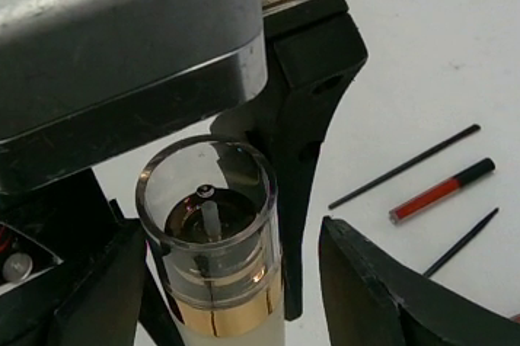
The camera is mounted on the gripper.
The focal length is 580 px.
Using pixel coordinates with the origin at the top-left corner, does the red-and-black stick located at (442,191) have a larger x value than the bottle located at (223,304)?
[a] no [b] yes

[b]

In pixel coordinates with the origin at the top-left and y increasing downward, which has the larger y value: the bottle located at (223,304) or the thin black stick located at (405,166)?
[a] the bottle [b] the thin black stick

[a]

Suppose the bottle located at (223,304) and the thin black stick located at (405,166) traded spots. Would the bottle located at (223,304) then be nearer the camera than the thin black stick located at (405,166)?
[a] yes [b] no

[b]

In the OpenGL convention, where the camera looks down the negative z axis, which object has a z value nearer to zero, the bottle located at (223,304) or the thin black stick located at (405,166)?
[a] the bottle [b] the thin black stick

[a]

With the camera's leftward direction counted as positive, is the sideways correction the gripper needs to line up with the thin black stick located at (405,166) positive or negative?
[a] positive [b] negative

[b]

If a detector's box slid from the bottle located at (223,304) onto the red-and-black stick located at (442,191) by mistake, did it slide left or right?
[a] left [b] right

[b]

